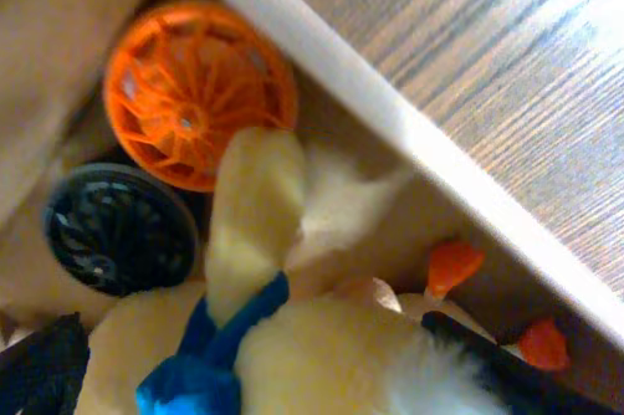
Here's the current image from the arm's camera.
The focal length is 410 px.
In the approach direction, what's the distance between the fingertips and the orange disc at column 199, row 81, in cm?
3.8 centimetres
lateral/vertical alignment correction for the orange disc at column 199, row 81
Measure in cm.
1.4 centimetres to the left; 5.2 centimetres up
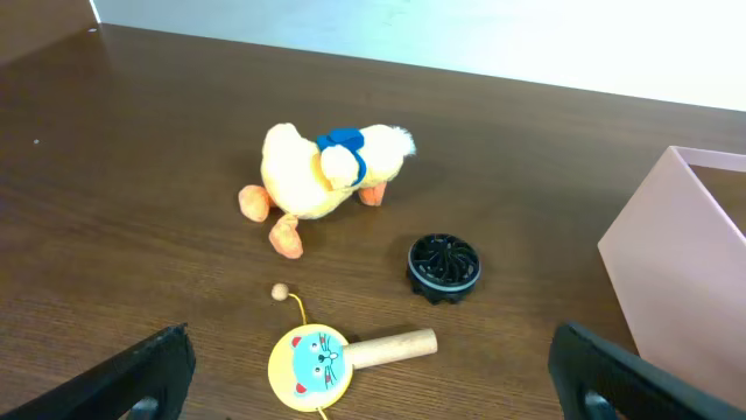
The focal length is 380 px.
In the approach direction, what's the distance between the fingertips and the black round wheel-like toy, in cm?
15.2 centimetres
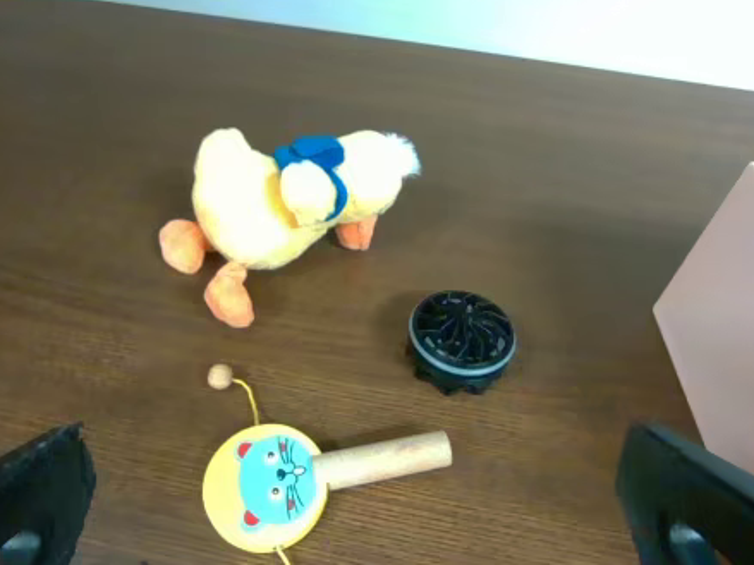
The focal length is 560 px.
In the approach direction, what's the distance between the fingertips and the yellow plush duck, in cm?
19.3 centimetres
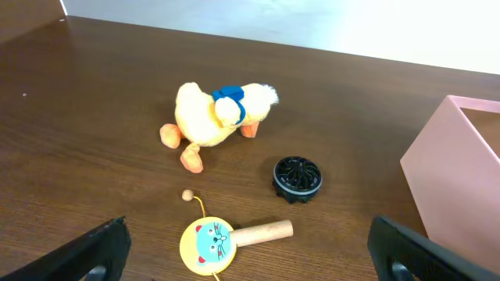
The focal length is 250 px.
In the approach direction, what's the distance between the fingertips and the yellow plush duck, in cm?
19.3 centimetres
